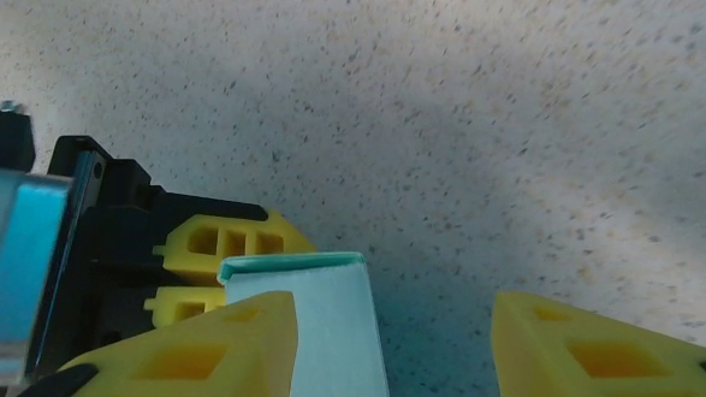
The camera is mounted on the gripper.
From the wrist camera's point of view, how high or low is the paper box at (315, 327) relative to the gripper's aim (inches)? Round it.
On the wrist cam picture, the paper box at (315, 327) is away from where the fingers aim, vertically, by 1 in down.
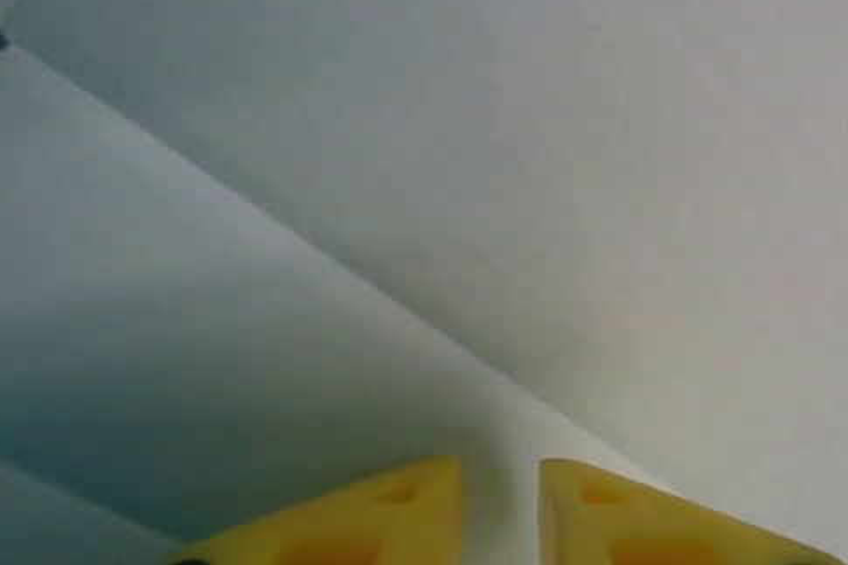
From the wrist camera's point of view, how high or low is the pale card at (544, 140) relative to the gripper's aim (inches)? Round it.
On the wrist cam picture, the pale card at (544, 140) is away from where the fingers aim, vertically, by 2 in up.
